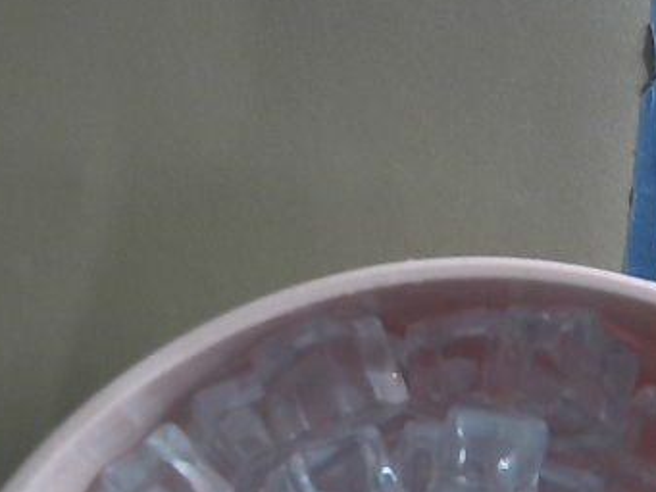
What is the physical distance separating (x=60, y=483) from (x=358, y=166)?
118mm

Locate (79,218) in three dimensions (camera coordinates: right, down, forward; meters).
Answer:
(-0.069, -0.008, 0.248)

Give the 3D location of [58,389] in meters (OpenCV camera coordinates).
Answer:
(-0.074, 0.039, 0.249)

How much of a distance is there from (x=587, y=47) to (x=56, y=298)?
0.163 meters

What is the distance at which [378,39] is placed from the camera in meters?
0.245

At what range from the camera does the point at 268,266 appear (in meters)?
0.247

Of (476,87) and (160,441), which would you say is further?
(476,87)

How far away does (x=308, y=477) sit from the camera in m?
0.189

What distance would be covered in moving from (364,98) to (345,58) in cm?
1.3

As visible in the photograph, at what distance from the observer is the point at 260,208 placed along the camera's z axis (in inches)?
9.73

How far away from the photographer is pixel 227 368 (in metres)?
0.186

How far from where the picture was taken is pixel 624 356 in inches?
7.17

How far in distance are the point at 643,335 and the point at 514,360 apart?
0.026m

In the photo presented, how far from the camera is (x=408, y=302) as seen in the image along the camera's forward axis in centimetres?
18.6

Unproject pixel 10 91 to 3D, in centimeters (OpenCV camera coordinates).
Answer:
(-8.8, -4.3, 24.8)

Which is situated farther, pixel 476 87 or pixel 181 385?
pixel 476 87

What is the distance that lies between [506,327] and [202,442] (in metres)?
0.069

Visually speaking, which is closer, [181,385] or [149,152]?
[181,385]

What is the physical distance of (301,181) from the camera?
0.809 feet

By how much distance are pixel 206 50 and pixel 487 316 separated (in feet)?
0.374

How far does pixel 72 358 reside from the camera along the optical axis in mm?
249
